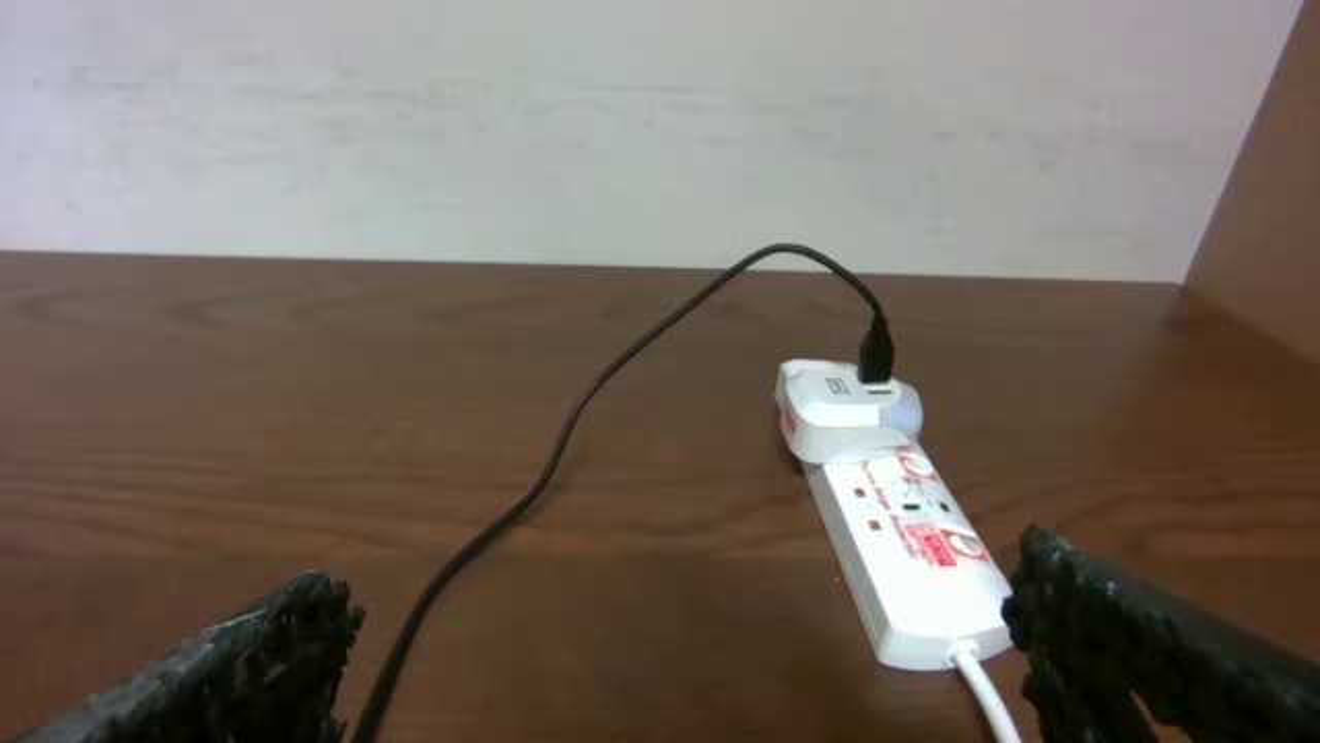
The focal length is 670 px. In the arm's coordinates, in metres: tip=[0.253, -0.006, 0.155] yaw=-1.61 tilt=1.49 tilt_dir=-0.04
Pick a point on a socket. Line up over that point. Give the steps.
Socket: pixel (892, 533)
Where the gripper would land: below the picture
Error right in the picture: about 0.117 m
Error up in the picture: about 0.168 m
Picture right, in the arm's axes = (cos(yaw), sin(yaw)) = (cos(-1.61), sin(-1.61)) = (-0.039, -0.999)
Picture up, in the arm's axes = (-sin(yaw), cos(yaw)) = (0.999, -0.039)
Move = error right * picture right + error up * picture up = 0.117 * (-0.039, -0.999) + 0.168 * (0.999, -0.039) = (0.163, -0.123) m
New position = tip + move = (0.253, -0.006) + (0.163, -0.123) = (0.416, -0.129) m
Length of the move = sqrt(0.163^2 + (-0.123)^2) = 0.204 m
Lined up to begin with (within 0.02 m)? 0.204 >= 0.02, so no
